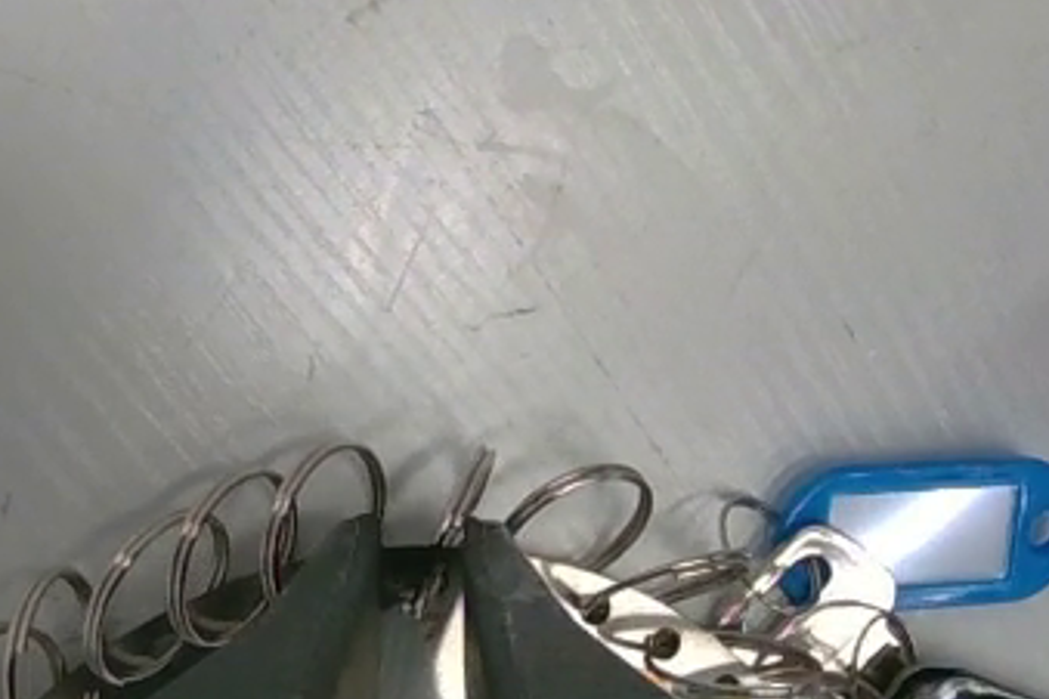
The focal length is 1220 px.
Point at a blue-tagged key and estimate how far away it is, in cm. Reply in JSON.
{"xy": [963, 527], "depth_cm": 17.5}
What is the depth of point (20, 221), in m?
0.14
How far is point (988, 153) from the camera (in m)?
0.17
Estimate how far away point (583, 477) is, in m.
0.16
